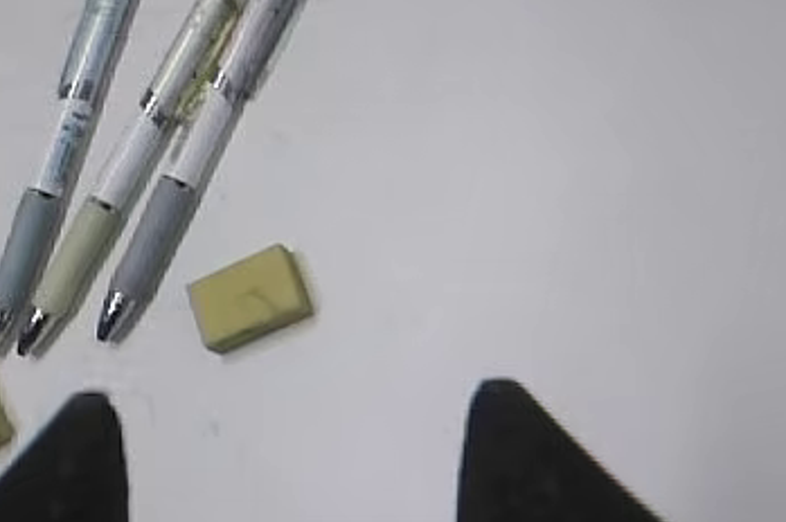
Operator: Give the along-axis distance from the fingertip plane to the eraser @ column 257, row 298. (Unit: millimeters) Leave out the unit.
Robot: 175
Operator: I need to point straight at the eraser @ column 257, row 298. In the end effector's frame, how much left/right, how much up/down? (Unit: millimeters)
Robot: left 7 and down 67
